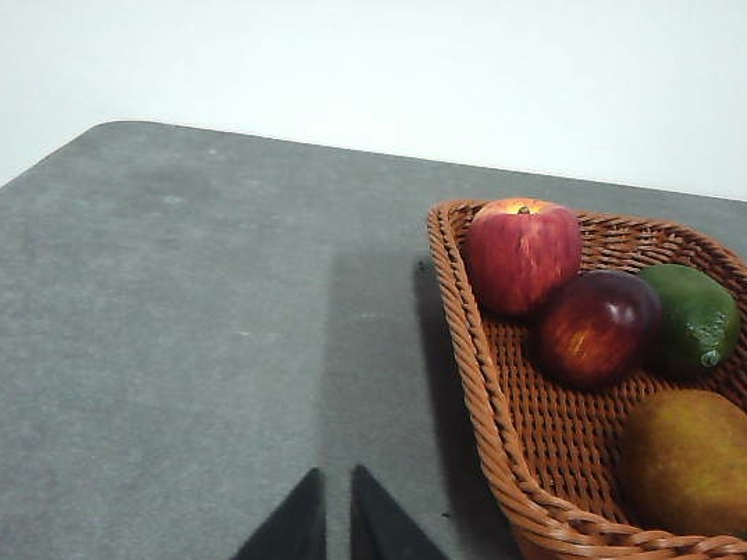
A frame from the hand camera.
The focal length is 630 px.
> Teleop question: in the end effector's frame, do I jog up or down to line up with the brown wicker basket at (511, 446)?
To aim directly at the brown wicker basket at (511, 446), the end effector must shift, in its own frame, down.
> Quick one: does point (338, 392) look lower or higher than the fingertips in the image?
Point (338, 392) is higher in the image.
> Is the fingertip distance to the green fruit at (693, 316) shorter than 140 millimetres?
no
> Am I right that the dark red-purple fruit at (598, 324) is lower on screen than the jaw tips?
No.
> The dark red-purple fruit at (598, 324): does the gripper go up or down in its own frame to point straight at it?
To aim directly at the dark red-purple fruit at (598, 324), the end effector must shift, in its own frame, down.
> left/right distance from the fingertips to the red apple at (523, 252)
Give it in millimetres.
The side offset from the fingertips to the red apple at (523, 252) works out to 105 millimetres to the right.
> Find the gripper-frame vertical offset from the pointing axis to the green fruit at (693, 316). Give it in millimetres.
For the arm to point straight at the green fruit at (693, 316), its up/down shift in the gripper's own frame is 39 millimetres down.
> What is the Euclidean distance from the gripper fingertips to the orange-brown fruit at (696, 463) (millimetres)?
Distance from the claw tips to the orange-brown fruit at (696, 463) is estimated at 190 millimetres.
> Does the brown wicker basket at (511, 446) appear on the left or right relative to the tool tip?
The brown wicker basket at (511, 446) is positioned to the gripper's right.
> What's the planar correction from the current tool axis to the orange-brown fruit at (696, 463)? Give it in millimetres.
To line the gripper up with the orange-brown fruit at (696, 463) in its own frame, it should move 140 millimetres to the right and 64 millimetres down.
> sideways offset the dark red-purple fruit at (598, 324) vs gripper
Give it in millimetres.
The off-center distance of the dark red-purple fruit at (598, 324) from the gripper centerline is 130 millimetres to the right.
